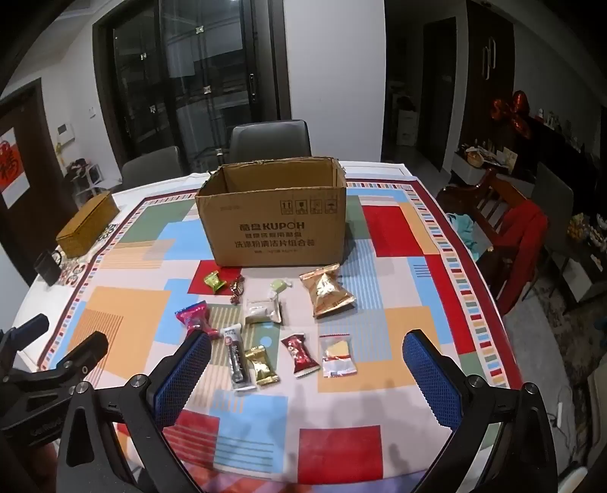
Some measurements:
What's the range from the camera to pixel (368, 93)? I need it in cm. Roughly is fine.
114 cm
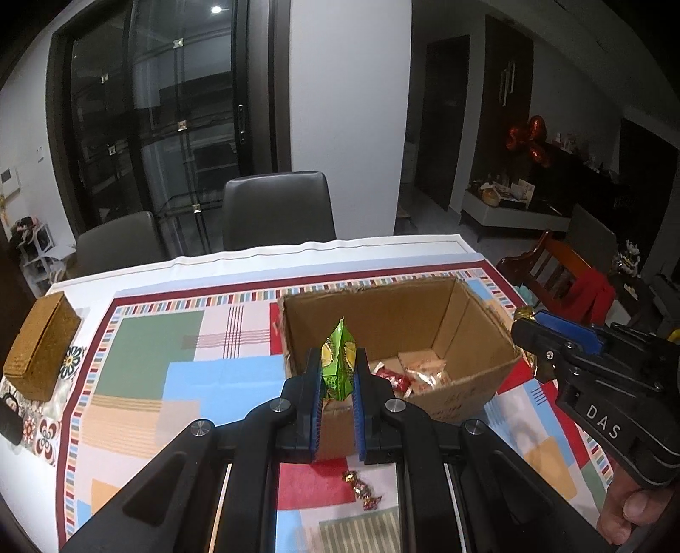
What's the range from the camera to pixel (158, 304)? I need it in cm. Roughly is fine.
48 cm
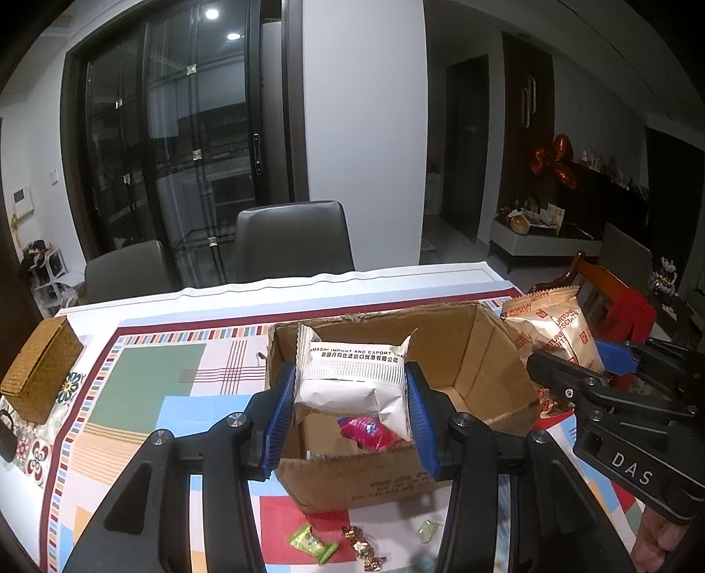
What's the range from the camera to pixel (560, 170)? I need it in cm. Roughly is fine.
171 cm
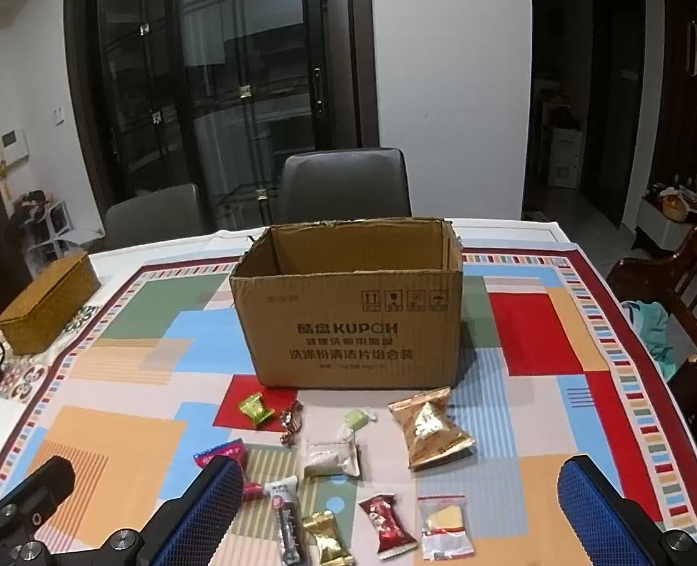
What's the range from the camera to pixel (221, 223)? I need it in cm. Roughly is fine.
195 cm
